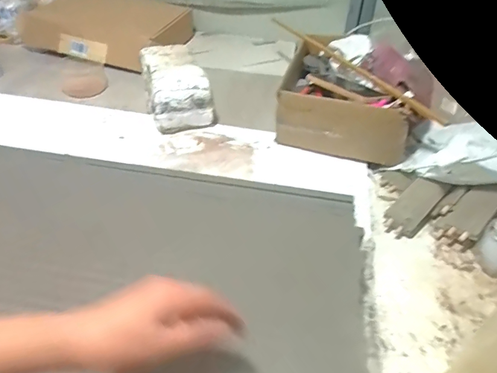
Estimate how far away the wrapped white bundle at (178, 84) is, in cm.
89.8
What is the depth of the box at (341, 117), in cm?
87.6
